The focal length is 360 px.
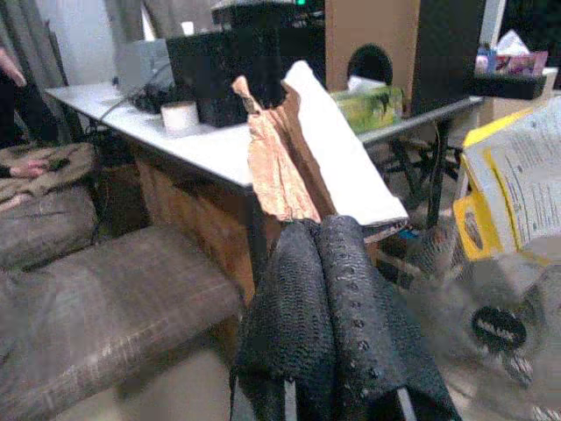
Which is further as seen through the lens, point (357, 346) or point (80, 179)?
point (80, 179)

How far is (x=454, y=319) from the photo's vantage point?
31.17 inches

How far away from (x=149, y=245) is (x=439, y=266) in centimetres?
69.3

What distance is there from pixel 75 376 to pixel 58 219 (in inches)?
23.31

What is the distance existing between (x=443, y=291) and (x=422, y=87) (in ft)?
1.496

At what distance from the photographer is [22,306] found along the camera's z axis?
687 mm

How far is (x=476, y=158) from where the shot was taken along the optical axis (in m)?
0.225

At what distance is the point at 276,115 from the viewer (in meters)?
0.150

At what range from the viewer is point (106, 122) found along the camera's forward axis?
0.898 meters

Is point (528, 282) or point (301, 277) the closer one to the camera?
point (301, 277)

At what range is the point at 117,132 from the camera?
84.3 cm

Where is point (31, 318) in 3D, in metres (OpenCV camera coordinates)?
(-0.472, 0.199, 0.661)

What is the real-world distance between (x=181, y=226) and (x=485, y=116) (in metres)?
0.868

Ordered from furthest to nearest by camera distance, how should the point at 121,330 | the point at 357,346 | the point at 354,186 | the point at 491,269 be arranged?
the point at 491,269
the point at 121,330
the point at 354,186
the point at 357,346

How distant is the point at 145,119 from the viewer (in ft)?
2.894

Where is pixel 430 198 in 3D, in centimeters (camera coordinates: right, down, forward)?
(39.3, -3.6, 95.2)

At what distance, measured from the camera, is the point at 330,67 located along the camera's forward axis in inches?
32.30

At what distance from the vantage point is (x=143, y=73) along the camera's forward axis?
105.7 cm

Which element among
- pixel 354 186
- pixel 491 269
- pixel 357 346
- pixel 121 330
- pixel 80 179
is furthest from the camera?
pixel 80 179

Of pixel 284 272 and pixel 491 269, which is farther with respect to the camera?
pixel 491 269

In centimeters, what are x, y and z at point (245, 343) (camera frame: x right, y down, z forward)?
(-0.7, 2.5, 6.6)

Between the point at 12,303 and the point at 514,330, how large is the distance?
0.983m

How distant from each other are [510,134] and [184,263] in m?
0.696
